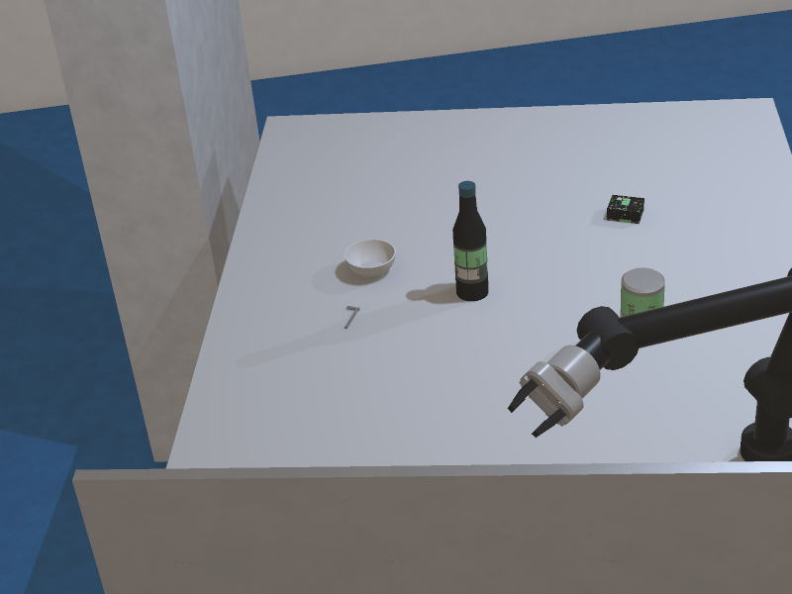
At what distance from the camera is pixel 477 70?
206.97 inches

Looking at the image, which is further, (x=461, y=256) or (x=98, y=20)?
(x=98, y=20)

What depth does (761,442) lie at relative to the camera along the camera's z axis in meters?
2.108

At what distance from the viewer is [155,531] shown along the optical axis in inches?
72.83

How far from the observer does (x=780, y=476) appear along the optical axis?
172.2 cm

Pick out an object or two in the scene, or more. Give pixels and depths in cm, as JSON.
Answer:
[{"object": "bottle", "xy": [470, 247], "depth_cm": 246.4}, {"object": "bowl", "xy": [370, 256], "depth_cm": 266.0}]

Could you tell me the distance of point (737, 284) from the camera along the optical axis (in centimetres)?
251.4

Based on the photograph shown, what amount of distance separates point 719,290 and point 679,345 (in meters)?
0.180

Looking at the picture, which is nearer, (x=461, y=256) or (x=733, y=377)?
(x=733, y=377)

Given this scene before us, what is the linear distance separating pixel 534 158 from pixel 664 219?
1.164ft

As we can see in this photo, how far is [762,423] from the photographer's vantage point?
208.8 centimetres

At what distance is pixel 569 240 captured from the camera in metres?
2.672

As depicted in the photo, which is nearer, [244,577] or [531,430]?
[244,577]

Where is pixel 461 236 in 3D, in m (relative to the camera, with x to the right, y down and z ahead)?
(0.117, -0.108, 2.455)

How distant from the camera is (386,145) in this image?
3.029 m

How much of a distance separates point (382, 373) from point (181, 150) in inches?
35.56

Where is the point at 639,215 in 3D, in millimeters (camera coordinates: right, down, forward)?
(474, -159, 2687)

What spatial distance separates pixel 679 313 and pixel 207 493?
0.724 m
